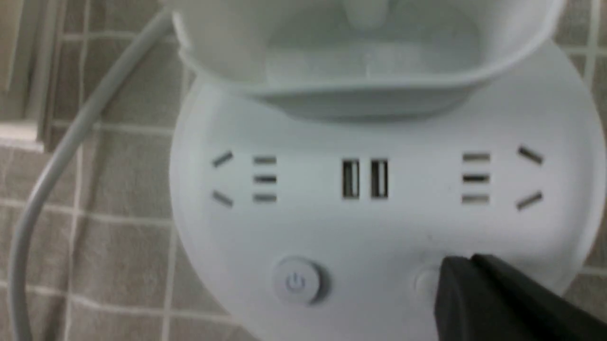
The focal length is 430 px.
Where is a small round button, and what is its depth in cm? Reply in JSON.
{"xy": [296, 281], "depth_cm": 14.5}
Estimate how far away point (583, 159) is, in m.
0.131
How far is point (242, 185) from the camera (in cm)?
14.7
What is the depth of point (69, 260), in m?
0.168
